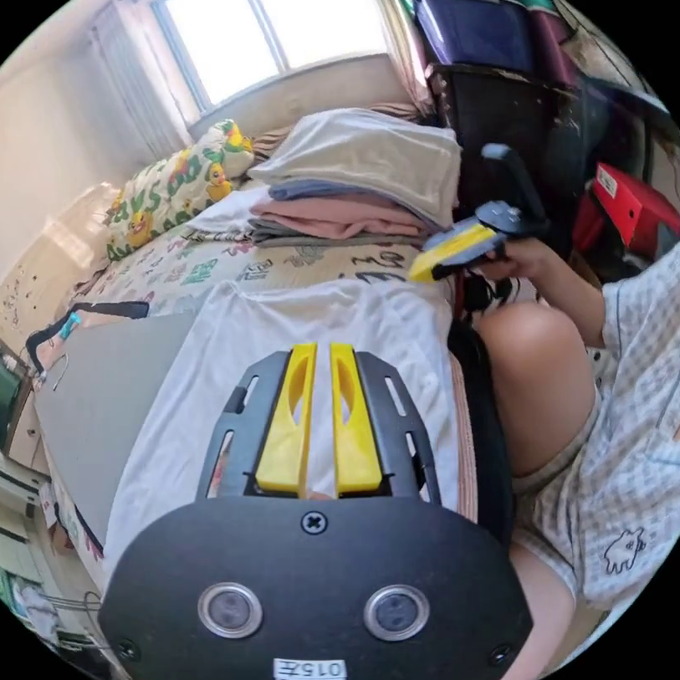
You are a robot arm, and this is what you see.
the depth at the spot at pixel (217, 405)? Report lengths in inches. Return JSON.
=> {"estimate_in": 10.8}
the spot at pixel (159, 257) further from lens than the spot at pixel (489, 442)
Return JSON.
=> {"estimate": true}
I'm wondering how far the spot at pixel (489, 442) is from the spot at pixel (181, 464). Report lengths in inches. Return JSON.
=> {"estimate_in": 14.8}
What's the depth of the spot at pixel (232, 135) in this frame? Report lengths in inches. Return JSON.
=> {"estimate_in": 38.7}
